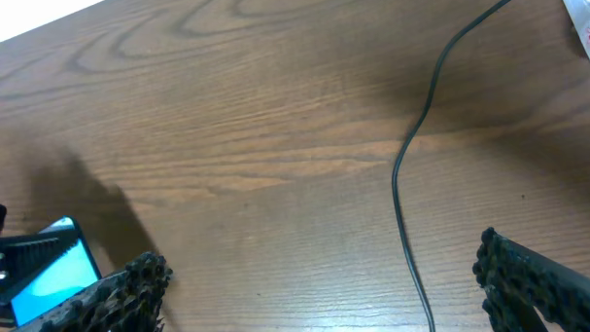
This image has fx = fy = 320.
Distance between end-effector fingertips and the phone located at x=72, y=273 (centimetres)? roughly 35.2 cm
